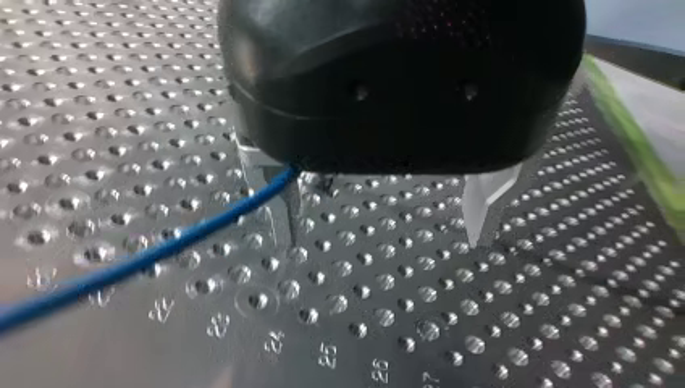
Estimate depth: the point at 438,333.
201 millimeters.
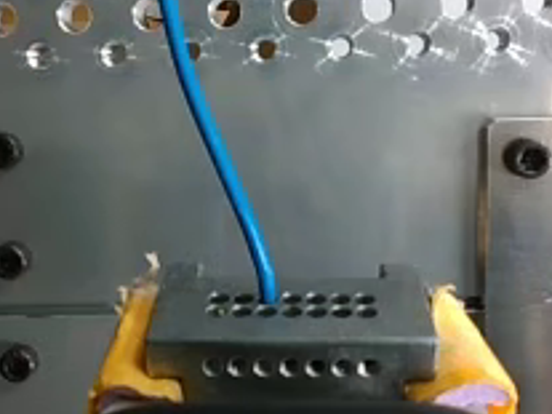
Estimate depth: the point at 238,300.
124 millimeters.
